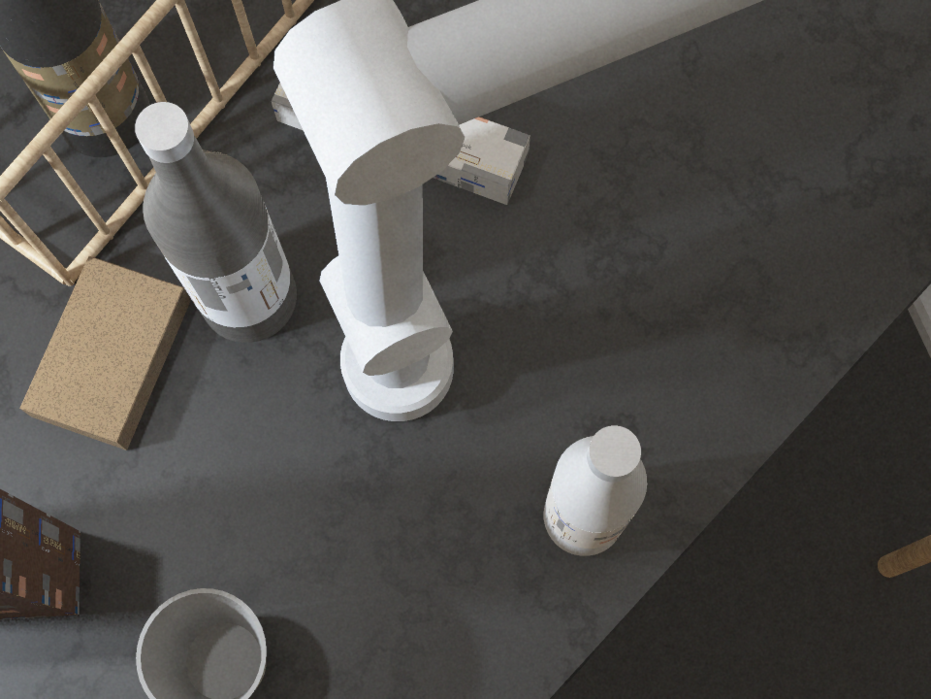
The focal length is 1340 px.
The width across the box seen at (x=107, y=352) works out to eight centimetres.
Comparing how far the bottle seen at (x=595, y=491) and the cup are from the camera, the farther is the cup.
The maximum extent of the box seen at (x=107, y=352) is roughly thirteen centimetres.
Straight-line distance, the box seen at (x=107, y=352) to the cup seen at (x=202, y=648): twenty-three centimetres.
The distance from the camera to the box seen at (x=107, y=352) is one hundred centimetres.
